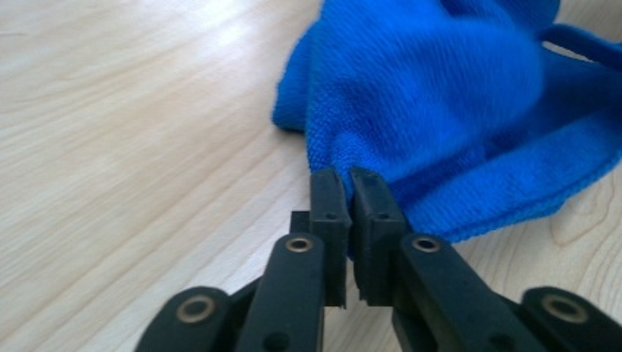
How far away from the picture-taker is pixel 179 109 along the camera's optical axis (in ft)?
0.524

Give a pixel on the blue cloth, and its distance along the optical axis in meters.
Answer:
(448, 110), 0.130 meters

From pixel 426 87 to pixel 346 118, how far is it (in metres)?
0.040

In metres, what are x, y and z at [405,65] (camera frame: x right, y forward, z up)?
(0.036, 0.123, 0.043)

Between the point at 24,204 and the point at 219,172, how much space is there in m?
0.080

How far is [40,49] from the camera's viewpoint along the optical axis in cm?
17.7

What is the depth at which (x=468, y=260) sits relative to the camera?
0.127 metres

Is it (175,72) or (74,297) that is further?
(175,72)

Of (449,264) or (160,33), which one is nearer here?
(449,264)

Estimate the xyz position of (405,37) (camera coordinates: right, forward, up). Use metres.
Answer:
(0.036, 0.122, 0.053)

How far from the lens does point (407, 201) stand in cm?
11.1

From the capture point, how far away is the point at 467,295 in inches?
2.17

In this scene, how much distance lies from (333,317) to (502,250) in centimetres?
7.5

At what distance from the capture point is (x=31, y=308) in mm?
113

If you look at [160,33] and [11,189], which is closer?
[11,189]

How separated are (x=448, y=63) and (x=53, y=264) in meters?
0.171

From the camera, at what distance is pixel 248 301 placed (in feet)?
0.220

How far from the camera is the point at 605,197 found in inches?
5.70
